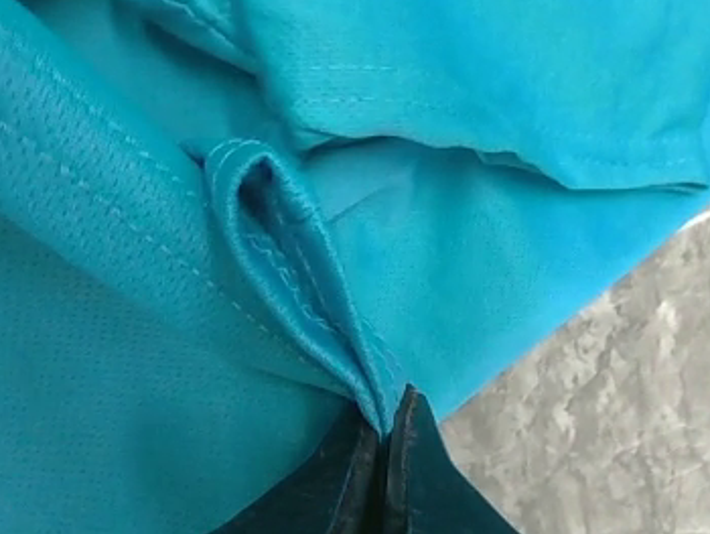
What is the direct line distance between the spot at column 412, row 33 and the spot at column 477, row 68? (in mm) approximately 24mm
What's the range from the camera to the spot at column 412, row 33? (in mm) approximately 167mm
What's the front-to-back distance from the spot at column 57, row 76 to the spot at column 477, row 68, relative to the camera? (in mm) approximately 78mm
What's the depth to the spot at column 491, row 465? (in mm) approximately 235mm
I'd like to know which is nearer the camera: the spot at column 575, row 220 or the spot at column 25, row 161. the spot at column 25, row 161
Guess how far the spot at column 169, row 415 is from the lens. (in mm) approximately 156mm
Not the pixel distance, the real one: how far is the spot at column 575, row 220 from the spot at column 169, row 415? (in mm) approximately 123mm
